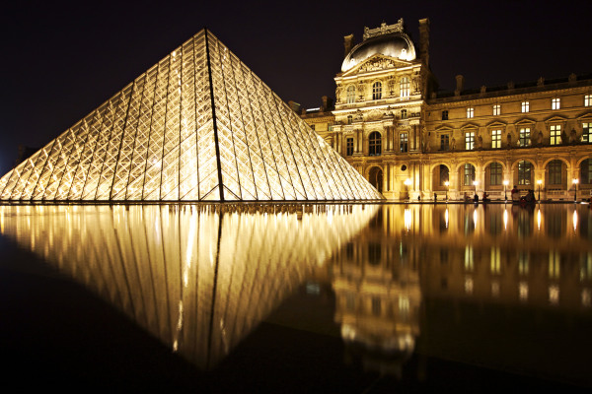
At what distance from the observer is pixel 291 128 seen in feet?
75.0

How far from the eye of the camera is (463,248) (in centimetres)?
543

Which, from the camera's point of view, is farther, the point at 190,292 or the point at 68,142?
the point at 68,142

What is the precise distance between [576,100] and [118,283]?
136 ft

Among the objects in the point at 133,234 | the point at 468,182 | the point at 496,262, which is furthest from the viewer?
the point at 468,182

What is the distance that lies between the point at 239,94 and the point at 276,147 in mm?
3350

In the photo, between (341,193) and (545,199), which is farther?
(545,199)

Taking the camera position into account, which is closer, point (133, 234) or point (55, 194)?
point (133, 234)

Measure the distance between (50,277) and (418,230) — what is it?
6.67m

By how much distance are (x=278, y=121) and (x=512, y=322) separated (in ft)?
67.4

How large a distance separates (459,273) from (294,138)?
19103 mm

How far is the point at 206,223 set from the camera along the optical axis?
919cm

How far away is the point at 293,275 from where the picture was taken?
347 cm

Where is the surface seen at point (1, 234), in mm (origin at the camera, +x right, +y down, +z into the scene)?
(-5199, 671, 7168)

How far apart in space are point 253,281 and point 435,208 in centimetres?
2088

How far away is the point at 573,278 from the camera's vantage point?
3.45 meters

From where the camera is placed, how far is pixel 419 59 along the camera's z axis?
38.4m

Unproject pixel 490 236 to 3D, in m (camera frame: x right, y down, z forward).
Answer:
(3.39, 0.70, 7.07)

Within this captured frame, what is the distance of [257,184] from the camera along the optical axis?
17531 millimetres

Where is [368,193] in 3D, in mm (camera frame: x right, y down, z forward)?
(5015, -239, 28078)

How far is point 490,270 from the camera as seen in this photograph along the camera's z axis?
3.81 meters

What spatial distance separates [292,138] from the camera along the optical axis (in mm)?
22062

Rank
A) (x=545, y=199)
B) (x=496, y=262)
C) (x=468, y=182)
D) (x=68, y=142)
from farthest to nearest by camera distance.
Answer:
(x=468, y=182) > (x=545, y=199) > (x=68, y=142) > (x=496, y=262)
